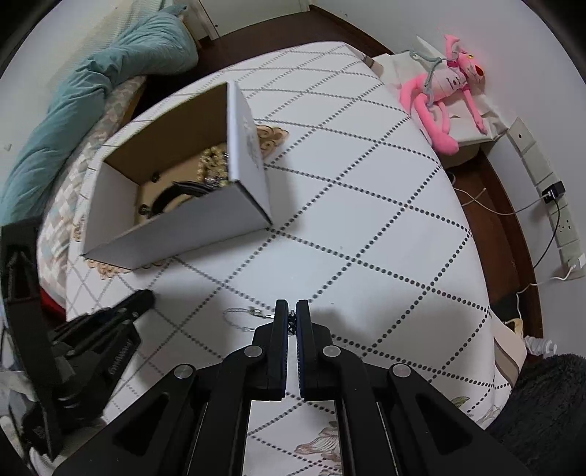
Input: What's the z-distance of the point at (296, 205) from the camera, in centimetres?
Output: Approximately 18.3 cm.
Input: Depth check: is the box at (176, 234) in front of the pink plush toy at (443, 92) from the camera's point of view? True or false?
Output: True.
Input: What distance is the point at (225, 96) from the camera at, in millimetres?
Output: Approximately 166 mm.
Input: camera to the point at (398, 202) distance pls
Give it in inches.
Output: Approximately 6.5 in.
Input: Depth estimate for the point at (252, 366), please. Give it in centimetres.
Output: Approximately 6.7 cm.
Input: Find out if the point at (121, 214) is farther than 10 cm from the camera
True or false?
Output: True.
